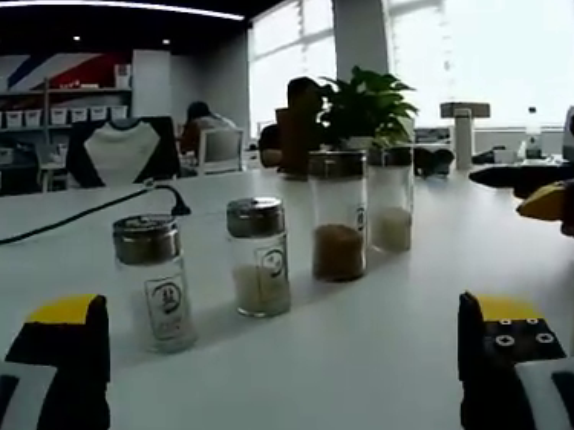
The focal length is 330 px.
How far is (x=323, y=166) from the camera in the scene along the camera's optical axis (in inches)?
10.91

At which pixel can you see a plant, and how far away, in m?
(365,109), 0.944 m

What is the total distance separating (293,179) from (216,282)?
76.0 centimetres

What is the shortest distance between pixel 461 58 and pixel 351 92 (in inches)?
68.42

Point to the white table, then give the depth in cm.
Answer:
(291, 404), 15.0 cm

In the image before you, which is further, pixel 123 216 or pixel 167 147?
pixel 167 147

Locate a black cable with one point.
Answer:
[31,233]

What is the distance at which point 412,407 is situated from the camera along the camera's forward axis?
13.6 cm

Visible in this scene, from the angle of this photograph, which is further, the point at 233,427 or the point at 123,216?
the point at 123,216

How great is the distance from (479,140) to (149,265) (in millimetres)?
2447

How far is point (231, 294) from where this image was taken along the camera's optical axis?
281 millimetres

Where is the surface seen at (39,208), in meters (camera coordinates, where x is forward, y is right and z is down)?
(0.604, -0.589, 0.015)

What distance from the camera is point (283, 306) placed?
0.25 meters

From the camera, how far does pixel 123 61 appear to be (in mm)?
4225

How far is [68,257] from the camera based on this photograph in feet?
1.12

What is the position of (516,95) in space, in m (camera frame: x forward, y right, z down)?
(1.758, 1.657, -0.770)

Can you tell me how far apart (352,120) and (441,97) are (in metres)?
1.75

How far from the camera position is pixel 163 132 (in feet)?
3.79

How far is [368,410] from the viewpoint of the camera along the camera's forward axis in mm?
140

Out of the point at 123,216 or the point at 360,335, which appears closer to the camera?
the point at 360,335
